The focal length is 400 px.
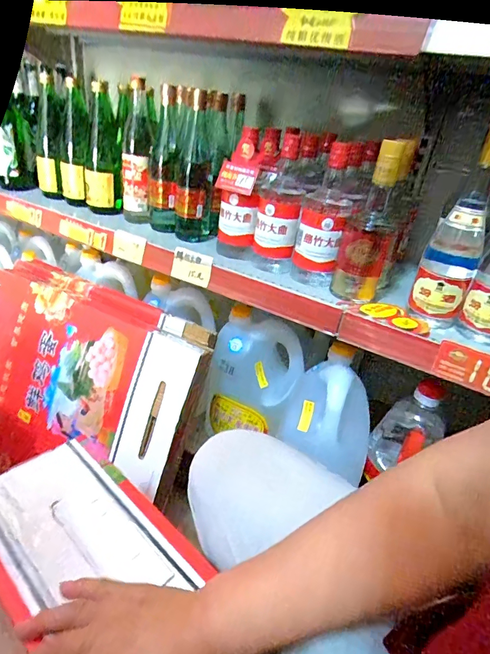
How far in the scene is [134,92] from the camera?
74.7 centimetres

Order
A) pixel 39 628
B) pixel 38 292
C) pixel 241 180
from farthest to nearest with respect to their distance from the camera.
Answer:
pixel 38 292, pixel 241 180, pixel 39 628

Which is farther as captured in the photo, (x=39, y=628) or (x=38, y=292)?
(x=38, y=292)

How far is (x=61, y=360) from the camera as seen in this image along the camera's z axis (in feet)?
2.445

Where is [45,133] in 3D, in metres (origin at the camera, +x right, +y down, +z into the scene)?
(-0.442, -0.429, 0.876)

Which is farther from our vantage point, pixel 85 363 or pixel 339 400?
pixel 85 363

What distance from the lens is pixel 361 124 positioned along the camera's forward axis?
1.081 metres

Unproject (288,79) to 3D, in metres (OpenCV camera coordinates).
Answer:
(0.076, -0.428, 0.685)

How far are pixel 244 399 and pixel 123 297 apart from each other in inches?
12.55

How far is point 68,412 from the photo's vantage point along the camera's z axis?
74.1 centimetres

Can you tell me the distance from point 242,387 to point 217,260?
9.87 inches

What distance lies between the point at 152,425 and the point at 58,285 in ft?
1.198

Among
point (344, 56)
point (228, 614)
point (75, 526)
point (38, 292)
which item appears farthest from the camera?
point (38, 292)

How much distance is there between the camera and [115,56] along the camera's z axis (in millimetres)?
966

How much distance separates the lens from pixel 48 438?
2.469ft

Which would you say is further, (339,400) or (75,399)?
(75,399)

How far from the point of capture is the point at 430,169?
0.666 m

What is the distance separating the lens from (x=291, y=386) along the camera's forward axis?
29.38 inches

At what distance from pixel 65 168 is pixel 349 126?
747 mm

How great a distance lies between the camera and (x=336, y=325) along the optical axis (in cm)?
58.2

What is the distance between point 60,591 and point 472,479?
1.139 ft

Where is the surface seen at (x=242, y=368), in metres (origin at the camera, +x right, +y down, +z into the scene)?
(-0.005, 0.080, 0.754)

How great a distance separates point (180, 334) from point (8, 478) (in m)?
0.357
